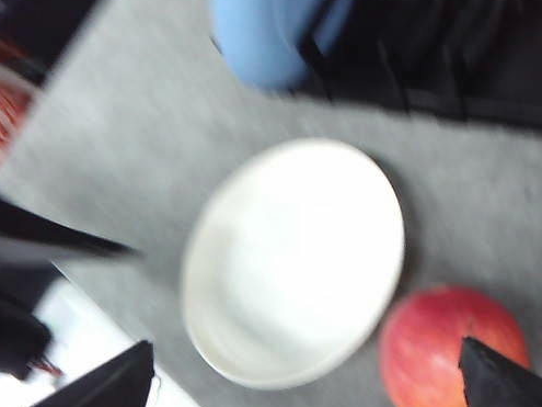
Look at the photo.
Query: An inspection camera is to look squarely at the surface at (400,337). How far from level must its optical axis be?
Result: 66 deg
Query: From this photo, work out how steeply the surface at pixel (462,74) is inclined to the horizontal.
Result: 84 deg
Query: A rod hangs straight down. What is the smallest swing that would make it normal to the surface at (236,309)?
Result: 11 deg
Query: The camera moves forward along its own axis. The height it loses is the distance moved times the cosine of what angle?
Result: 44 deg
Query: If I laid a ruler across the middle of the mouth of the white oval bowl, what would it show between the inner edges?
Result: 0.19 m
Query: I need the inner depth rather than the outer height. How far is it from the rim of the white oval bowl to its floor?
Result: 0.02 m
